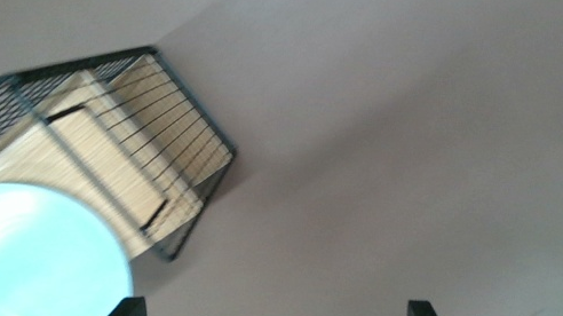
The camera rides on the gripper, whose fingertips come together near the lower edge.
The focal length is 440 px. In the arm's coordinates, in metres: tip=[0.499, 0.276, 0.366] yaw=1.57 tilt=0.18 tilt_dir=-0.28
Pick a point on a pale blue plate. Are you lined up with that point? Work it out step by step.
Pale blue plate: pixel (37, 269)
Going straight down, the gripper lands at: (313, 110)
Gap right in the image ≈ -0.249 m
Gap up in the image ≈ -0.112 m
Image right, in the arm's axes = (cos(yaw), sin(yaw)) = (cos(1.57), sin(1.57)) = (0.001, 1.000)
Image up, in the arm's axes = (-sin(yaw), cos(yaw)) = (-1.000, 0.001)
Move = gap right · image right + gap up · image up = -0.249 · (0.001, 1.000) + (-0.112) · (-1.000, 0.001) = (0.112, -0.249) m
Target = tip + move = (0.499, 0.276) + (0.112, -0.249) = (0.611, 0.027) m
Distance to move = √(0.112² + (-0.249)²) = 0.273 m
Lined up (within 0.02 m)? 0.273 ≥ 0.02, so no
